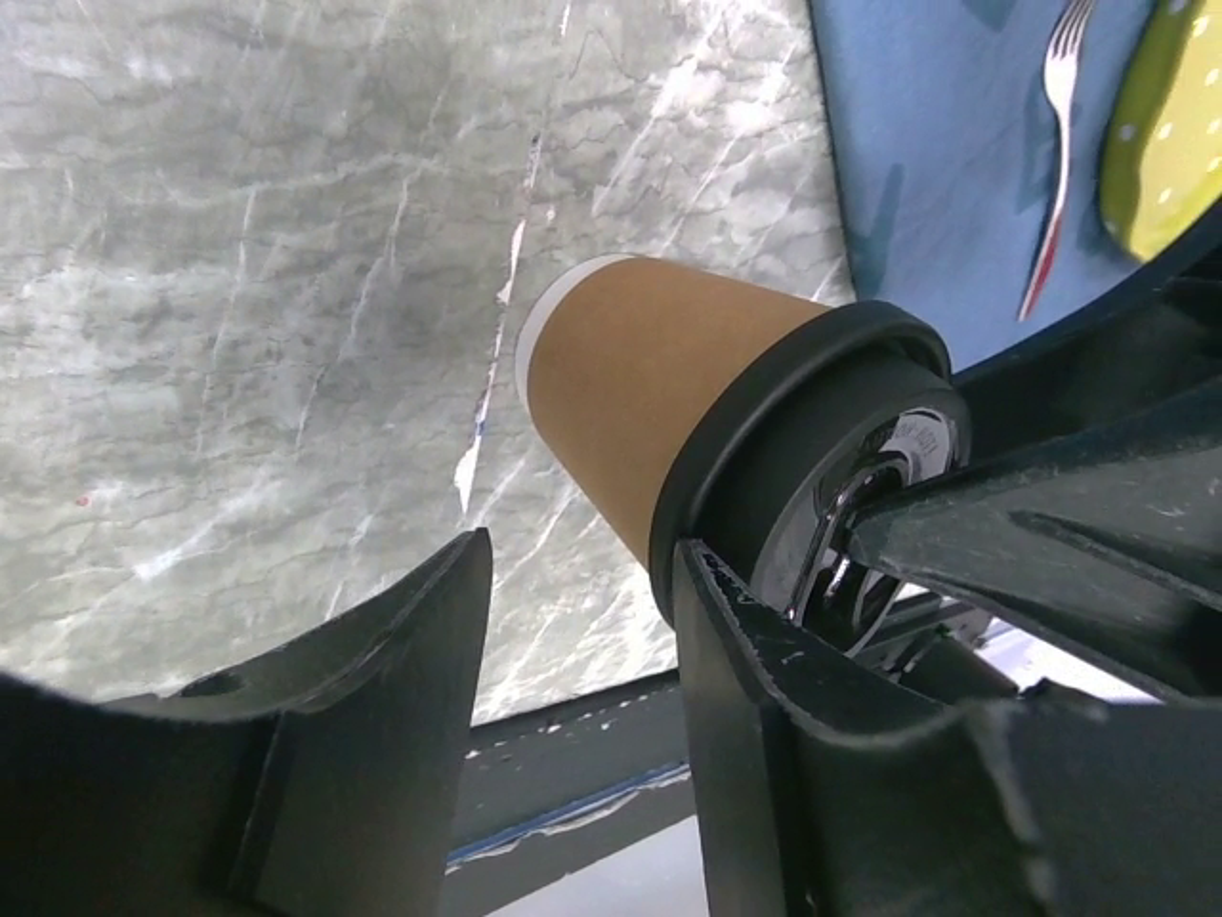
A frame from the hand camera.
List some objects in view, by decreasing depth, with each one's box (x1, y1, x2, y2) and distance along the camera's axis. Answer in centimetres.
1. yellow green container: [1100, 0, 1222, 260]; 35.5 cm
2. fork: [1018, 0, 1096, 321]; 28.9 cm
3. blue placemat: [811, 0, 1153, 369]; 25.9 cm

